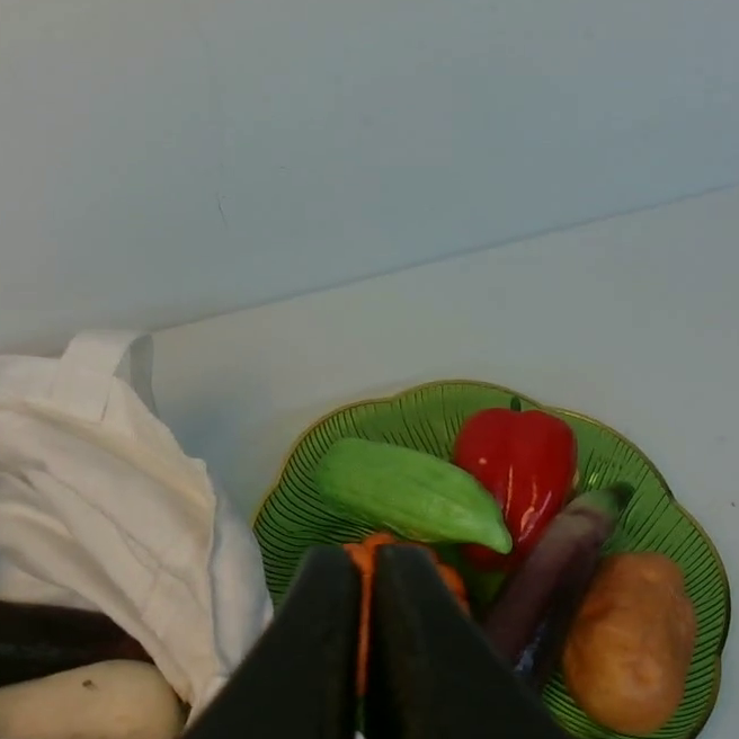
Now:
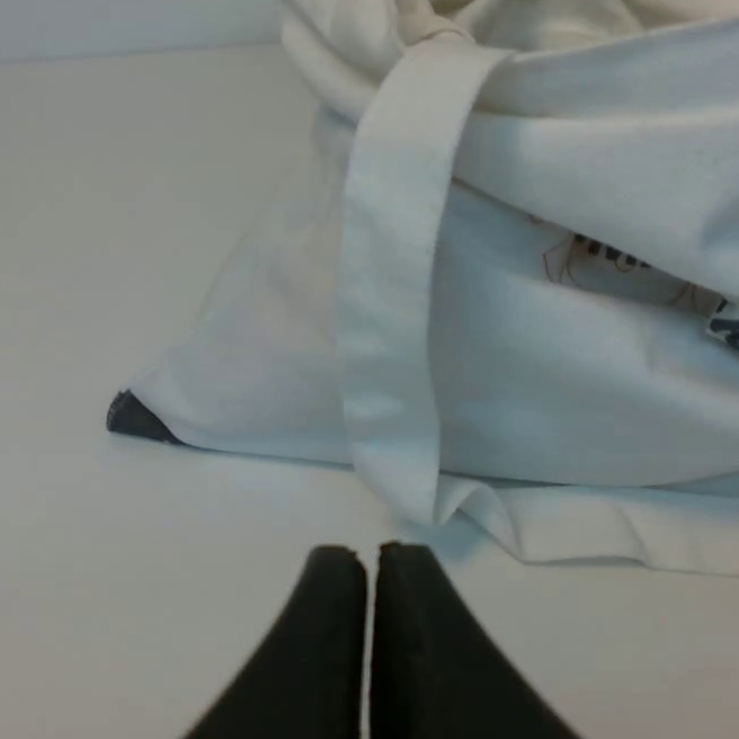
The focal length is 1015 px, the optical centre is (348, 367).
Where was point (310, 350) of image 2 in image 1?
out of view
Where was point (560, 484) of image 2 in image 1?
out of view
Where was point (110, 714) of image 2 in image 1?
out of view
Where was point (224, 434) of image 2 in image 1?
out of view
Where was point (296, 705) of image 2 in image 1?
on the gripper
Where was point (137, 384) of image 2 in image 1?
out of view
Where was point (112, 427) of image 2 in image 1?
out of view
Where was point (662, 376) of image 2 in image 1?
out of view
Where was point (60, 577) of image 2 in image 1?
out of view
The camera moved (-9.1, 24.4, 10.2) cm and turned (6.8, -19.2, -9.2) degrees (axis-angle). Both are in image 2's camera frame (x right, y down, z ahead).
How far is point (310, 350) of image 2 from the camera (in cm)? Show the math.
In image 1: out of view, so can't triangulate
Estimated depth ≈ 28.9 cm
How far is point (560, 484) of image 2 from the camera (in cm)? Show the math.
In image 1: out of view, so can't triangulate
Estimated depth ≈ 30.9 cm
